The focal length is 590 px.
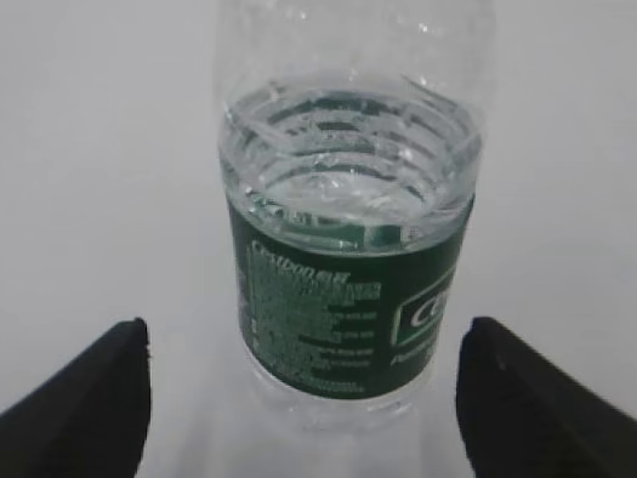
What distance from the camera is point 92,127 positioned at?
0.291 meters

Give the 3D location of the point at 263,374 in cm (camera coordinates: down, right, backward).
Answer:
(3.7, -1.5, -16.7)

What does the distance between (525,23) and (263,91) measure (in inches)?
7.08

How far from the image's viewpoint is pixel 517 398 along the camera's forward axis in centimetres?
9.4

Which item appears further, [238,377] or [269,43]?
[269,43]

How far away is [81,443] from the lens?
0.279 ft

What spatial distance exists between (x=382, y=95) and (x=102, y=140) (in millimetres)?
145

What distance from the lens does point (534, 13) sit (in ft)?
1.268

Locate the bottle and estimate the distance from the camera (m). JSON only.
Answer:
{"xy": [351, 272], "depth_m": 0.127}

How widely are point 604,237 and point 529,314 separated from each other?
0.182ft

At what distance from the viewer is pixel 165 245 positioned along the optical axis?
23.6 centimetres

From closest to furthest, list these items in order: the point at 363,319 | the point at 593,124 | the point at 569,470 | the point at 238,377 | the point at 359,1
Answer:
1. the point at 569,470
2. the point at 363,319
3. the point at 238,377
4. the point at 593,124
5. the point at 359,1

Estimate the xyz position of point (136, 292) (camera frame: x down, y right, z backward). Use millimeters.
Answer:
(20, -67, -219)

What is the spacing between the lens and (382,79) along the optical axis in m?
0.328

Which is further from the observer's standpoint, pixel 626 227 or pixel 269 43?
pixel 269 43

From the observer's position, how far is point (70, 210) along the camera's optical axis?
0.817ft

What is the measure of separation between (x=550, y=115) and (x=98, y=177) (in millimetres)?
222

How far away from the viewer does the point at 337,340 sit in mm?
143
